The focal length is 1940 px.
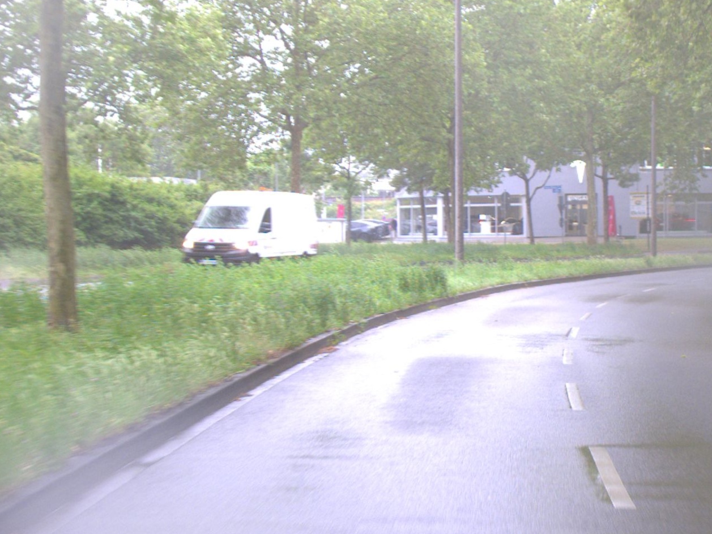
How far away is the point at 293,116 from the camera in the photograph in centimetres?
6550

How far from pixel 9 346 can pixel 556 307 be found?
17.8 meters

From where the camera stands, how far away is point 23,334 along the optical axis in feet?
65.4

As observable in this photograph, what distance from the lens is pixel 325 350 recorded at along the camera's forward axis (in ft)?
74.3

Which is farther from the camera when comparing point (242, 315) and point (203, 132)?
point (203, 132)

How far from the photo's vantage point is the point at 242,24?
6754cm

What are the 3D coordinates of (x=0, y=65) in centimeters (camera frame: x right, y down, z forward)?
(-949, -533, 5196)

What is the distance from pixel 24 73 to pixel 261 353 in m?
33.9

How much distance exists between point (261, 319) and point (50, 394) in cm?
869

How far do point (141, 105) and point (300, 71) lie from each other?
16907mm

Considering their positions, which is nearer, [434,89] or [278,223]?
[278,223]

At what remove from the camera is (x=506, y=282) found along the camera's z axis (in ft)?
152

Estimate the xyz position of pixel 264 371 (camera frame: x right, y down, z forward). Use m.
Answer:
(-0.86, 0.98, 18.40)

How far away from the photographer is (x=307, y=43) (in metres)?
70.7

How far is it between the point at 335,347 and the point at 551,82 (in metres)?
56.6

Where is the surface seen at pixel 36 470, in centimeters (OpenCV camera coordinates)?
(-163, 103, 997)

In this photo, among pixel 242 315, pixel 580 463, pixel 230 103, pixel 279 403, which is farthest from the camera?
pixel 230 103

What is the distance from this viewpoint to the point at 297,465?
1235 cm

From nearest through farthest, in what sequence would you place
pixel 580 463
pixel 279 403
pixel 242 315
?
pixel 580 463 → pixel 279 403 → pixel 242 315

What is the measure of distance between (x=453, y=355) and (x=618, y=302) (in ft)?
55.2

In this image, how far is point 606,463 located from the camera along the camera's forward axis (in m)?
13.0

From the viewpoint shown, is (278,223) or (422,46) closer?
(278,223)

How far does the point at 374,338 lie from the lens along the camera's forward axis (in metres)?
25.5
